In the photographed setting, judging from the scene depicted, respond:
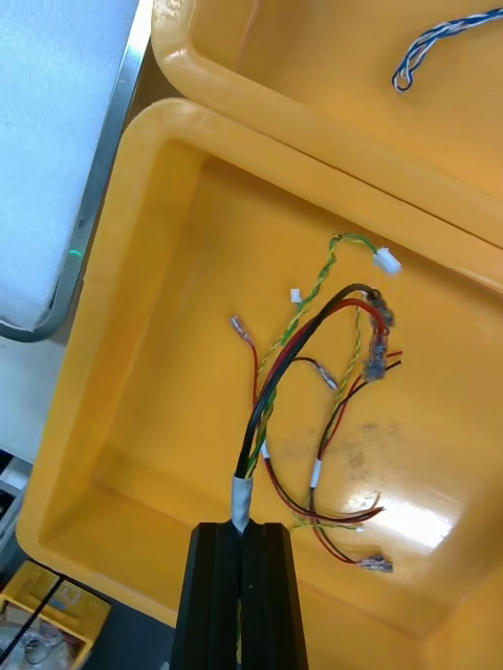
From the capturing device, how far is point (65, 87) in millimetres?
225

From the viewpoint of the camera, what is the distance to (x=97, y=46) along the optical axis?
0.215 meters

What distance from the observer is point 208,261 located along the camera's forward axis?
0.826 feet

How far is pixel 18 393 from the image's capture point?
0.320 meters

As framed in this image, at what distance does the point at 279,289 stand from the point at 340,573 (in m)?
0.235

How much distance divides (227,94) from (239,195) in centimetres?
7.8

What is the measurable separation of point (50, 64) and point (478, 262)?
23.8cm

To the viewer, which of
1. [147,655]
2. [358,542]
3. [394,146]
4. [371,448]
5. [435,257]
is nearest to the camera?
[435,257]

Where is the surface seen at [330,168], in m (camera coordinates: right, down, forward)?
(0.035, -0.066, 0.162)

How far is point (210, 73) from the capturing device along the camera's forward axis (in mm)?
157

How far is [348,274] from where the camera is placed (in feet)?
0.784

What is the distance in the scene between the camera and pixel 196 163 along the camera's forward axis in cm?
22.6

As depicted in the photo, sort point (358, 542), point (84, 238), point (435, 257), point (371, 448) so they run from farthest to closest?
1. point (358, 542)
2. point (371, 448)
3. point (84, 238)
4. point (435, 257)

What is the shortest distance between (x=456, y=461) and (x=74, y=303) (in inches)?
10.56

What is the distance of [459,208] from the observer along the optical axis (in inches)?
6.33

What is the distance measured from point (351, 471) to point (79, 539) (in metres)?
0.199

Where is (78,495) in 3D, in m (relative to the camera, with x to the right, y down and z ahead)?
(-0.125, 0.123, 0.313)

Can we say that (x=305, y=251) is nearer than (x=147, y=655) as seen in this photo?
Yes

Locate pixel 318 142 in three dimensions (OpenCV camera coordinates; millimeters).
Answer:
(29, -75, 160)

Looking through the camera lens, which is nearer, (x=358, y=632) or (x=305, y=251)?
(x=305, y=251)

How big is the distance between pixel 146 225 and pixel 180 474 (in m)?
0.199

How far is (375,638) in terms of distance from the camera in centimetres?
32.6

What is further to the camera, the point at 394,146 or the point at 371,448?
the point at 371,448
